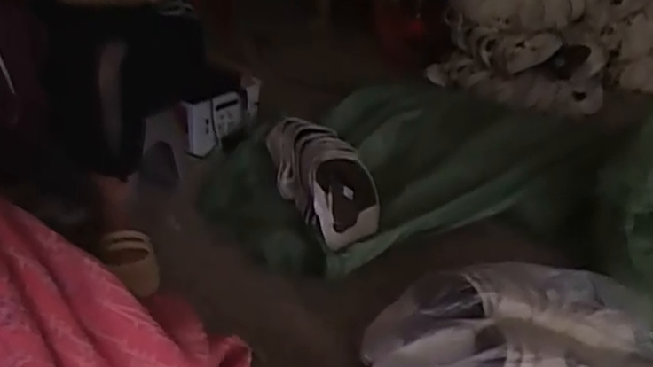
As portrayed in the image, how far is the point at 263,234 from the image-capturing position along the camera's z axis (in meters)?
1.226

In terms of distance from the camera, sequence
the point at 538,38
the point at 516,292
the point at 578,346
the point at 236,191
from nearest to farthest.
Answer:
the point at 578,346 → the point at 516,292 → the point at 236,191 → the point at 538,38

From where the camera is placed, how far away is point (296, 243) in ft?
3.831

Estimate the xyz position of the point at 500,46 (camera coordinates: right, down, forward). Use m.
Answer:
(0.380, -0.298, 1.430)

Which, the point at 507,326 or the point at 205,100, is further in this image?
the point at 205,100

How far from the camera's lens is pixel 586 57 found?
4.788ft

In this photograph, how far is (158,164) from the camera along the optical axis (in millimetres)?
1392

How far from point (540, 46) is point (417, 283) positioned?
2.188 ft

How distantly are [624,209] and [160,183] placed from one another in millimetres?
890

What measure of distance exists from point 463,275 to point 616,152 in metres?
0.374

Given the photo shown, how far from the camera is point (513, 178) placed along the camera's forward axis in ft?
3.941

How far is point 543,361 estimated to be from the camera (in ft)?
2.735

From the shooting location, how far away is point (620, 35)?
67.54 inches

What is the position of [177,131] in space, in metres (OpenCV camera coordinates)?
(-0.313, -0.109, 1.383)

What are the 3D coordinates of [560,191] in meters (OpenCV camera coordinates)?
(0.422, 0.014, 1.187)

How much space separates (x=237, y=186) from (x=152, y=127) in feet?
0.770

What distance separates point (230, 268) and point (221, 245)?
4.9 cm

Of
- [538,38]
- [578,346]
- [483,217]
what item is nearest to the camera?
[578,346]

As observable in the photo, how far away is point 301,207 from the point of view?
1.239 metres

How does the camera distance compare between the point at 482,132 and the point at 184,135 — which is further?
the point at 184,135

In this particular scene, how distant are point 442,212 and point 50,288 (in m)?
0.932

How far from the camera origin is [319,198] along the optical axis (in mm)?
1170

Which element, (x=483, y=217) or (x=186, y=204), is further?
(x=186, y=204)
